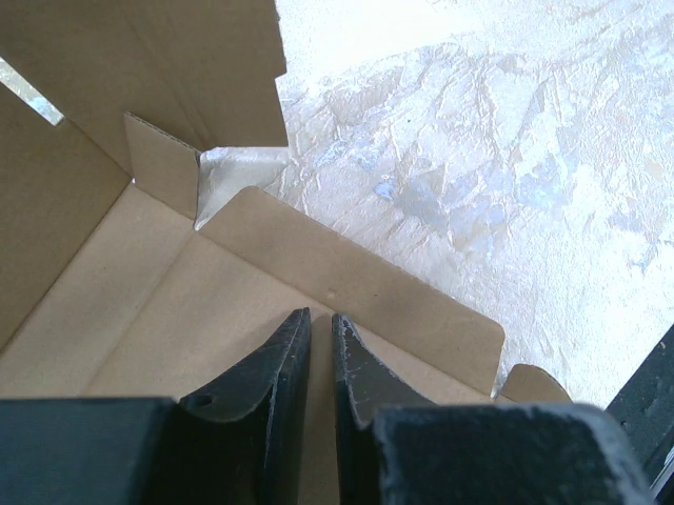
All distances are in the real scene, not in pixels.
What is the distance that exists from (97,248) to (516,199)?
168 millimetres

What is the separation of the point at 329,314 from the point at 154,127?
8.6 centimetres

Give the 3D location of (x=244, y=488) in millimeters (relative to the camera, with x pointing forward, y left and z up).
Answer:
(58, 14, -33)

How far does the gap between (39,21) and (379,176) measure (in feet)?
0.384

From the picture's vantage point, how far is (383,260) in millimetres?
160

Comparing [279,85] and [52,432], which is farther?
[279,85]

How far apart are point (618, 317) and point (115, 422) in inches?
7.47

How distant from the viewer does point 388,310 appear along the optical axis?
0.510 ft

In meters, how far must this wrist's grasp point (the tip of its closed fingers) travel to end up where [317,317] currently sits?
0.006

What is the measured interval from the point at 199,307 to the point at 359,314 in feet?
0.194

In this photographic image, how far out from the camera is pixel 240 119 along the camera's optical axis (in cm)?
12.2

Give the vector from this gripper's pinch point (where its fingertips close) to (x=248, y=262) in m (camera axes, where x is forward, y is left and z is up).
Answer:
(0.007, 0.028, 0.022)

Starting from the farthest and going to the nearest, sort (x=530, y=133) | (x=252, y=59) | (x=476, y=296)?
(x=530, y=133), (x=476, y=296), (x=252, y=59)

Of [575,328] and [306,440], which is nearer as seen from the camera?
[306,440]

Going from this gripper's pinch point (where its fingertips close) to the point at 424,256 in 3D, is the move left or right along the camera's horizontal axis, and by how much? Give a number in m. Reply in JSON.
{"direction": "right", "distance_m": 0.041}

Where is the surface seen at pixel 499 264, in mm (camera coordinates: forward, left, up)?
(168, -64, -4)

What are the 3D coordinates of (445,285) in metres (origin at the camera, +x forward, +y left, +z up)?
(0.163, -0.041, -0.012)

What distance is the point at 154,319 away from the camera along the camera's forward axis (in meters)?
0.148

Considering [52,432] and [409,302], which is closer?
[52,432]

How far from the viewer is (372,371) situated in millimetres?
92

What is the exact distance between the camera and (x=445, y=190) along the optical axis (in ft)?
0.568

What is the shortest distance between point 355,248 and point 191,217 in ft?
0.210

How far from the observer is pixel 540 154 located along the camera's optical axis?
182 mm

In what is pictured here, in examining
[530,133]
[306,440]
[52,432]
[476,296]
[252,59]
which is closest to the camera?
[52,432]

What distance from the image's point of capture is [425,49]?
0.189 metres

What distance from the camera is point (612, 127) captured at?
0.190 meters

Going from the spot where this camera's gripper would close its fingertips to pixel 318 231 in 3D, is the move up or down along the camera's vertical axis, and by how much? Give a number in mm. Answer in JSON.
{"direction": "up", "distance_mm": 34}
